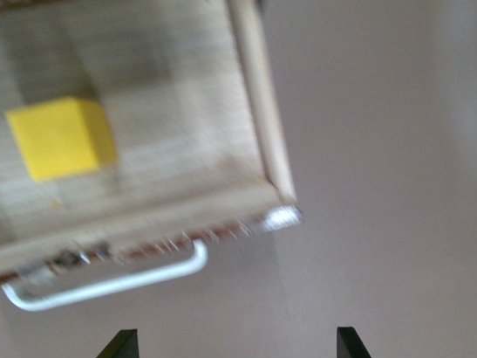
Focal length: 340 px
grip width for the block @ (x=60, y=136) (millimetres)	68
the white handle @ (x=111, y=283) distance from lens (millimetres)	419
